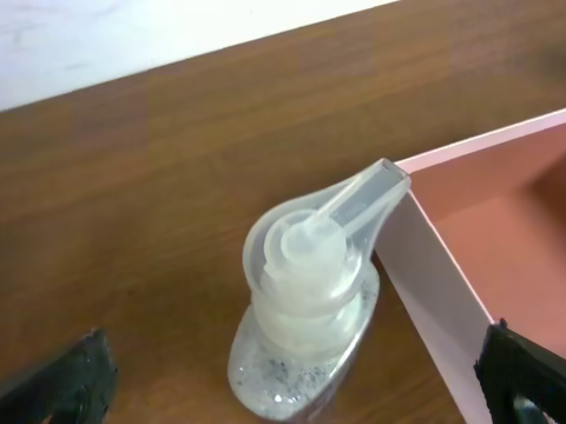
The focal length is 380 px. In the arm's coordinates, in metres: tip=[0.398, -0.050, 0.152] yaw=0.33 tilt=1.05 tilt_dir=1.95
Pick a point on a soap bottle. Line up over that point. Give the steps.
Soap bottle: pixel (304, 271)
Where the gripper would land: (307, 392)
Offset right in the picture ≈ 0.002 m
Offset up in the picture ≈ 0.024 m
Picture right, in the arm's axes = (cos(yaw), sin(yaw)) = (cos(0.33), sin(0.33)) = (0.946, 0.324)
Picture up, in the arm's axes = (-sin(yaw), cos(yaw)) = (-0.324, 0.946)
Move = offset right × picture right + offset up × picture up = 0.002 × (0.946, 0.324) + 0.024 × (-0.324, 0.946) = (-0.006, 0.023) m
New position = tip + move = (0.398, -0.050) + (-0.006, 0.023) = (0.392, -0.027) m
Distance to move = √((-0.006)² + 0.023²) = 0.024 m
Already lined up (within 0.02 m)? 0.024 ≥ 0.02, so no
